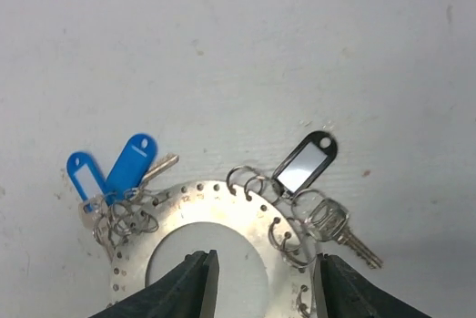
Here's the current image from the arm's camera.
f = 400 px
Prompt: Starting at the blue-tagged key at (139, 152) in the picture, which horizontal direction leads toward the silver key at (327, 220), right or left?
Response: Right.

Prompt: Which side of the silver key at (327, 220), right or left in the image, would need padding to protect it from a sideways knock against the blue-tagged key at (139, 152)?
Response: Left.

